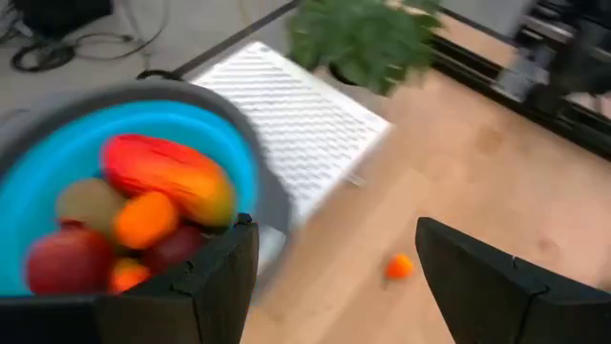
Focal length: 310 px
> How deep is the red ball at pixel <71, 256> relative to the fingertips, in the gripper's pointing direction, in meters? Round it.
0.06 m
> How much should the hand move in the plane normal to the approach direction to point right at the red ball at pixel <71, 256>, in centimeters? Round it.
Left by 16 cm / down by 6 cm
